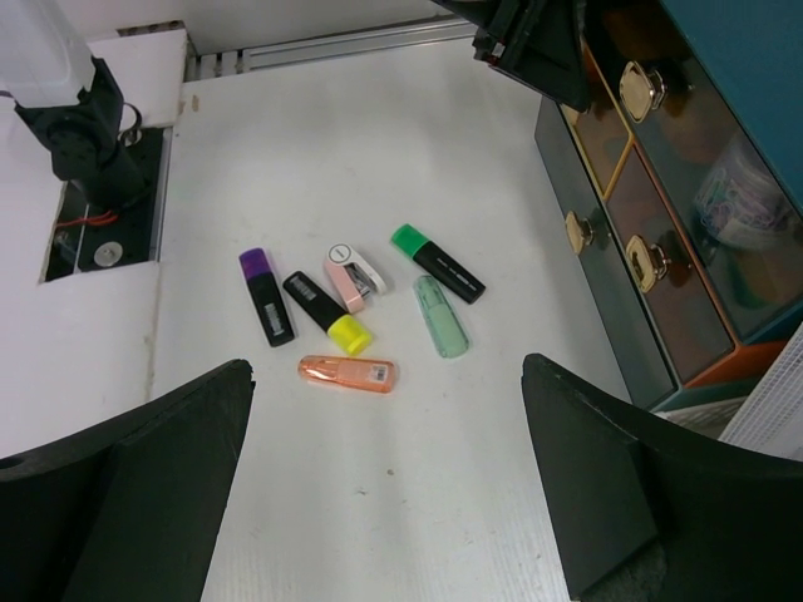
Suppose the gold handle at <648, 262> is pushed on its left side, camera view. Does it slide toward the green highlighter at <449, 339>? no
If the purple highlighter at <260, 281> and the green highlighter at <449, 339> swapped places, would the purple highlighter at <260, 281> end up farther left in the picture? no
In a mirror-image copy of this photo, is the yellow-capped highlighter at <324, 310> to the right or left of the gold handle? right
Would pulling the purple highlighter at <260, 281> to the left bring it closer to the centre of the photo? no
